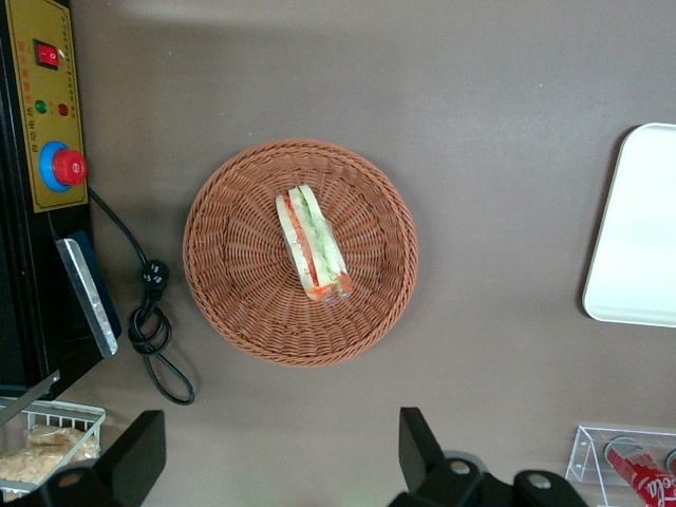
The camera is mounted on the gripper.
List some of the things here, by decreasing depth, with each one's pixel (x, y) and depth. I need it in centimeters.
1. clear plastic container: [588, 471], 63.6 cm
2. white plastic basket: [89, 419], 61.4 cm
3. packaged bread: [40, 435], 59.1 cm
4. packaged bread: [25, 465], 56.0 cm
5. round wicker tray: [240, 274], 56.0 cm
6. white rectangular tray: [632, 277], 55.8 cm
7. red soda can: [655, 486], 54.8 cm
8. wrapped sandwich: [320, 265], 44.6 cm

